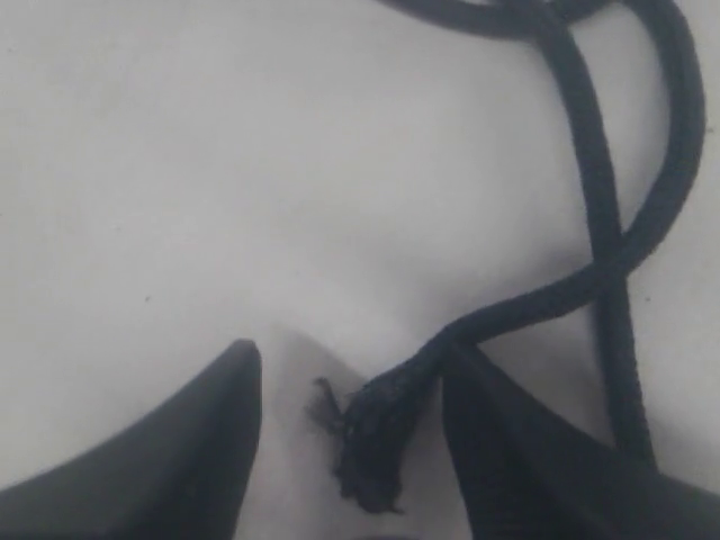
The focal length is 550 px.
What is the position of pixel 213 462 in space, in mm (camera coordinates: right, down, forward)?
(-22, 33, 84)

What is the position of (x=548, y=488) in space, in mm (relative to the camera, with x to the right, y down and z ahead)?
(23, 29, 66)

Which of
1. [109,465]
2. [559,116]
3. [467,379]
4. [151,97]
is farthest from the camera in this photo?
[151,97]

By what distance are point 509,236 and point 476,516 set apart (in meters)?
0.06

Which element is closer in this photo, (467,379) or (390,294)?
(467,379)

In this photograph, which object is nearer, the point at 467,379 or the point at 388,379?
the point at 467,379

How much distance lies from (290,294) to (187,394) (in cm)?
4.7

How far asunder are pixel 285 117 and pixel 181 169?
0.102ft

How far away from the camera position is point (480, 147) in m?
0.13

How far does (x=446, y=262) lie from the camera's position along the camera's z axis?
0.13m

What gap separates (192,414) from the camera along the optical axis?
0.08 meters

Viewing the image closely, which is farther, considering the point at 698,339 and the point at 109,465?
the point at 698,339

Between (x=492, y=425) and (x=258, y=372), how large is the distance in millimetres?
48

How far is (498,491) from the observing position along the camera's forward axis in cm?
8.6

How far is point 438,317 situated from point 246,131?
6.8cm

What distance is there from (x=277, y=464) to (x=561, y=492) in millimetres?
83

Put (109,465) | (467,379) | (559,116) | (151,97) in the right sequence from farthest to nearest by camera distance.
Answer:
(151,97) > (559,116) > (467,379) > (109,465)

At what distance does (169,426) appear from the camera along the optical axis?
0.261 feet

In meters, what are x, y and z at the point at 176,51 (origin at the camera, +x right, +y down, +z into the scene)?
(-0.049, -0.052, 0.151)

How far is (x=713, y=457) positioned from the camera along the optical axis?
10.9 centimetres

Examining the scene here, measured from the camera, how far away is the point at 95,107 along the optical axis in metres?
0.15

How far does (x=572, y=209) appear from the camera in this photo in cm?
12.1

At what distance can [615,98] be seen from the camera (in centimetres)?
12.1
